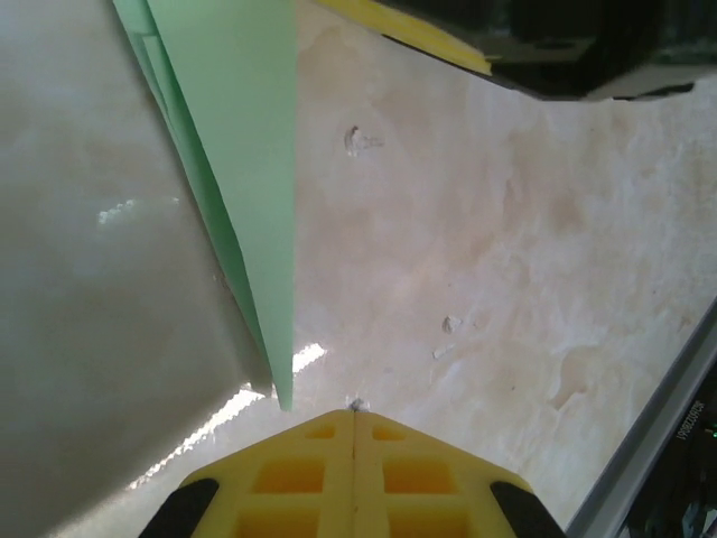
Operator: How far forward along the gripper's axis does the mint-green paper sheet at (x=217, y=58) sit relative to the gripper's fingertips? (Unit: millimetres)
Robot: About 41 millimetres, forward only.
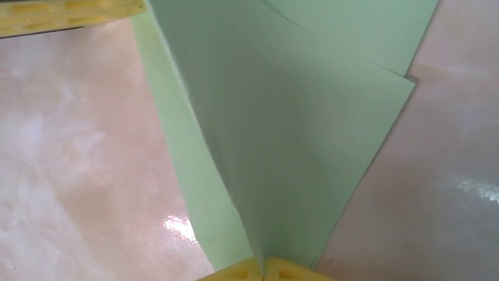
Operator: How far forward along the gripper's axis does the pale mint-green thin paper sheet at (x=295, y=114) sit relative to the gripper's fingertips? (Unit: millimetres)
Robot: About 14 millimetres, forward only.
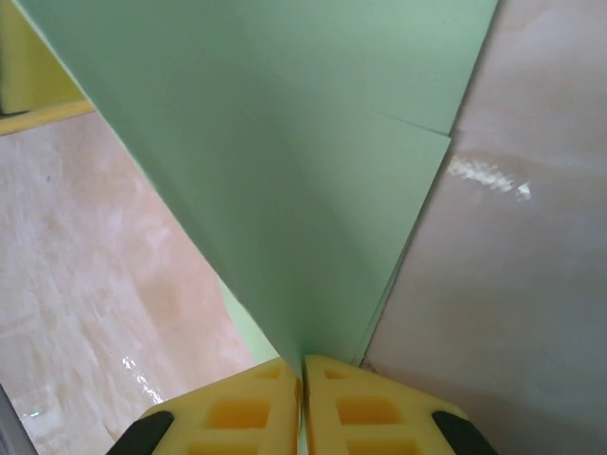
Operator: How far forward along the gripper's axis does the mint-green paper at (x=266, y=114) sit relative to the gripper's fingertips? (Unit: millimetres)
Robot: About 19 millimetres, forward only.
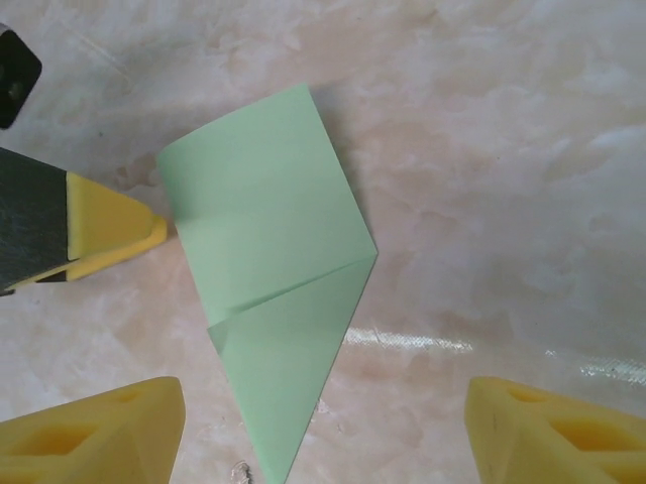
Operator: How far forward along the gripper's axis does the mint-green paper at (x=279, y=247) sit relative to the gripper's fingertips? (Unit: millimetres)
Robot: About 128 millimetres, forward only.
